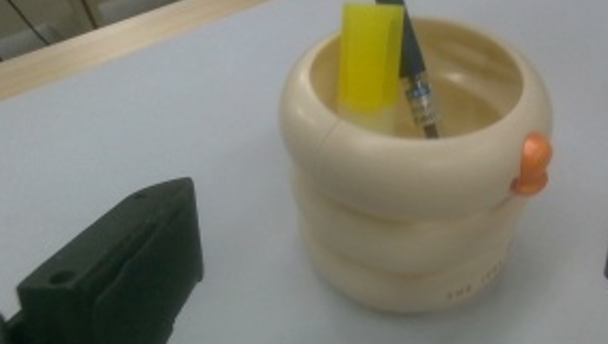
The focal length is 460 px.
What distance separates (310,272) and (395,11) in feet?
0.415

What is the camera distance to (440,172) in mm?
139

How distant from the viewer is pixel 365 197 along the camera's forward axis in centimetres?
15.1

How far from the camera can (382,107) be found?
181 mm

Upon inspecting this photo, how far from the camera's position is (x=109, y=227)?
0.256ft

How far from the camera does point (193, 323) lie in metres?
0.215

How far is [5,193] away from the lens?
11.22 inches

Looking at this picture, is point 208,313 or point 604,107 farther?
point 604,107

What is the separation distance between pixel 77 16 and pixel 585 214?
148.9cm

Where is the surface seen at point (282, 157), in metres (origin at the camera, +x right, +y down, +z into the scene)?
(-0.012, -0.009, 0.284)

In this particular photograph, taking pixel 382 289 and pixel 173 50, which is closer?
pixel 382 289

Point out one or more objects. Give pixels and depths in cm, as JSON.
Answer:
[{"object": "cream ringed pot", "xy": [417, 201], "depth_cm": 14.5}, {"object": "yellow marker", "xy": [370, 63], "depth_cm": 17.7}, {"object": "dark pen", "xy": [412, 56], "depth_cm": 18.4}]

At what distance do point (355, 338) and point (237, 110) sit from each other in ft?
0.582

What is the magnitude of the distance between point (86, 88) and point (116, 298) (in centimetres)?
31.8

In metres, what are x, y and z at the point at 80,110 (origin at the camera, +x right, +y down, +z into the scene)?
(-0.151, -0.042, 0.333)

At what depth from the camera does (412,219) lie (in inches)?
6.06

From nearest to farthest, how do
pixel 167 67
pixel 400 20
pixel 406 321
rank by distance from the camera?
1. pixel 400 20
2. pixel 406 321
3. pixel 167 67

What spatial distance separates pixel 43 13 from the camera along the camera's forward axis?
1346 millimetres
